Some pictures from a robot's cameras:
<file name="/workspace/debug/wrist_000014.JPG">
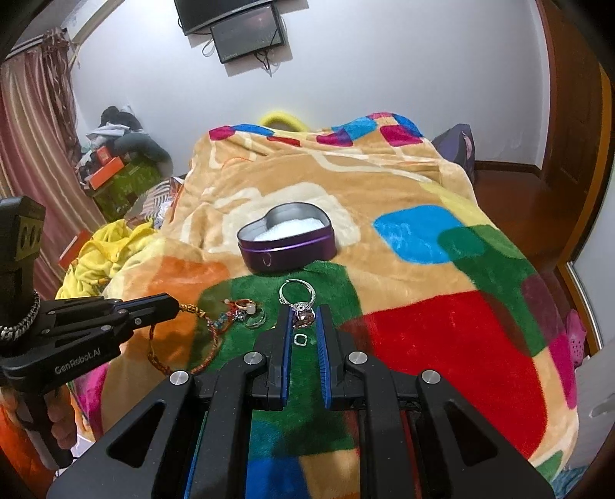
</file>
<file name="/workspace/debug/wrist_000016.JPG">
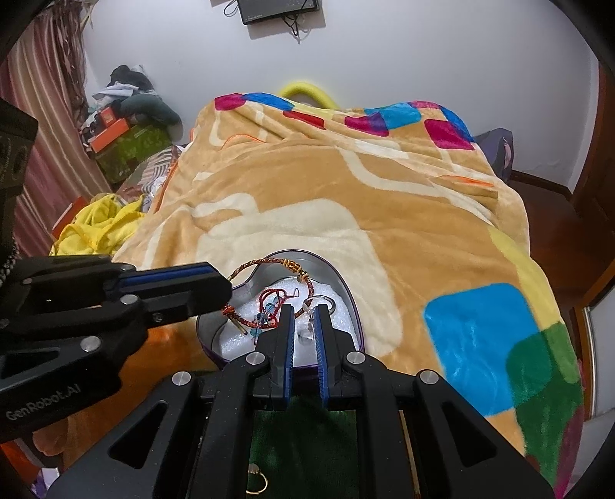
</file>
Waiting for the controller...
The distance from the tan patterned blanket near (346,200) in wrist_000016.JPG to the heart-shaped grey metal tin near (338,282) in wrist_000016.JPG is 11.3cm.
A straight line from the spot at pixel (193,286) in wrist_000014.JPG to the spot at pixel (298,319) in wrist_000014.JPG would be 15.8cm long.
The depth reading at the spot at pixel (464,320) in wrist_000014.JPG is 14.2cm.
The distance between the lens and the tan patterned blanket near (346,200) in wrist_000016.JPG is 23.6cm.
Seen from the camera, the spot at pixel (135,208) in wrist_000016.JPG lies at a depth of 53.1cm.
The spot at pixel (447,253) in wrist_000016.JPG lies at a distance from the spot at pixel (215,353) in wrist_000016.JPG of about 19.1cm.
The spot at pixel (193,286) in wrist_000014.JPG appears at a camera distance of 23.5cm.
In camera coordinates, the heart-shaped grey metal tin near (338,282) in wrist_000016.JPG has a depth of 15.3cm.
